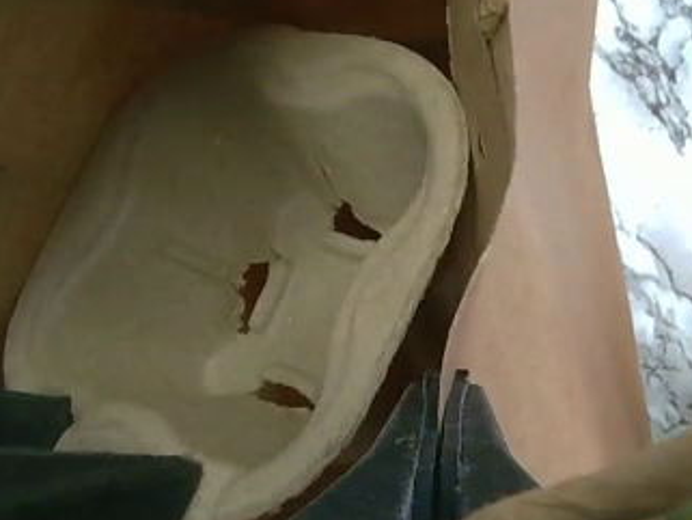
**Question:** Pixel (11,344) and pixel (475,184): which of them is farther from the lens?
**Answer:** pixel (11,344)

**Question:** How far does pixel (680,5) lie from the point of view of this shot in m? No need to be exact.
**Answer:** about 0.40 metres

**Question:** Guess how far pixel (70,458) is from the lens. I need it in m. No need to be exact.
**Answer:** about 0.14 metres

**Question:** What is the direct line distance between pixel (628,37) and pixel (671,74) in m? No need to be exact.
**Answer:** about 0.03 metres

**Question:** I'm checking: pixel (628,37) further than 0.6 metres from the camera?
**Answer:** no

**Question:** Give me the range from the camera to pixel (671,74). I need it in m. No need to be exact.
**Answer:** about 0.40 metres

